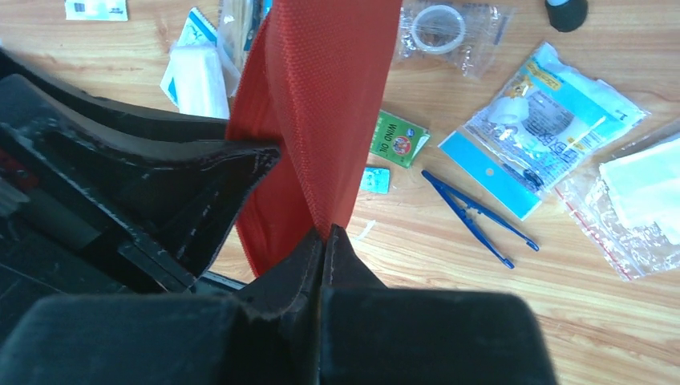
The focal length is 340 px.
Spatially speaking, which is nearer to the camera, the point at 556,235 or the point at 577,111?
the point at 577,111

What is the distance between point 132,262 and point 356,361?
0.117 meters

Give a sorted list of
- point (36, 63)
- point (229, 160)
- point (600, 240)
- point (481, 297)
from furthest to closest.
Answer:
point (36, 63)
point (600, 240)
point (229, 160)
point (481, 297)

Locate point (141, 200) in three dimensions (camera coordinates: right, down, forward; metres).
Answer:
(-0.067, 0.003, 0.118)

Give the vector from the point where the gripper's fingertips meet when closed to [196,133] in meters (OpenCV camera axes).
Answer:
(-0.061, -0.045, 0.014)

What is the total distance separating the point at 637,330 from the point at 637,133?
0.153 metres

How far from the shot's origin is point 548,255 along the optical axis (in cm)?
26.9

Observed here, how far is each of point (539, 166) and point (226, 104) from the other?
0.264 m

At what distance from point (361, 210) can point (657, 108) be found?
222mm

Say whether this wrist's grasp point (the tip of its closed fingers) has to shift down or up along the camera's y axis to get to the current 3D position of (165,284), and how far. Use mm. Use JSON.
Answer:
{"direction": "down", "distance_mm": 20}

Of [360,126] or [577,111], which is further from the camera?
[577,111]

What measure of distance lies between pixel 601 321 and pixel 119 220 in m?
0.335

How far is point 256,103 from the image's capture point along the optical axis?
140mm

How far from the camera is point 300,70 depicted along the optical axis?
97 mm

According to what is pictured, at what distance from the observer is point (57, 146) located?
0.084m

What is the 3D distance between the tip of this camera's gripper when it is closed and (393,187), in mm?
168

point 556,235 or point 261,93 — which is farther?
point 556,235

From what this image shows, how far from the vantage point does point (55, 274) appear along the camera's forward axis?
3.77 inches

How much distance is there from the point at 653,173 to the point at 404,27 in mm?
187

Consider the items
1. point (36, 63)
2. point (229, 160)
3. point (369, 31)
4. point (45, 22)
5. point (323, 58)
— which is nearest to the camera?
point (323, 58)

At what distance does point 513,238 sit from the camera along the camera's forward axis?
0.906ft

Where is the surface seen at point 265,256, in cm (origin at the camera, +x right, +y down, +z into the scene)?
(-3.8, 3.5, 18.5)

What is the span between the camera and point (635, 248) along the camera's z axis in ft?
0.788

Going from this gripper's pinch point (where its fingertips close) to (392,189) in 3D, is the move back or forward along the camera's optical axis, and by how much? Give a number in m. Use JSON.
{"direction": "forward", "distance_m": 0.157}

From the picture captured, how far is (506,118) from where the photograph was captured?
0.777 ft

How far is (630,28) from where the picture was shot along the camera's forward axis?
0.675 feet

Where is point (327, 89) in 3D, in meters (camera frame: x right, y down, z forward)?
(-0.003, -0.031, 0.107)
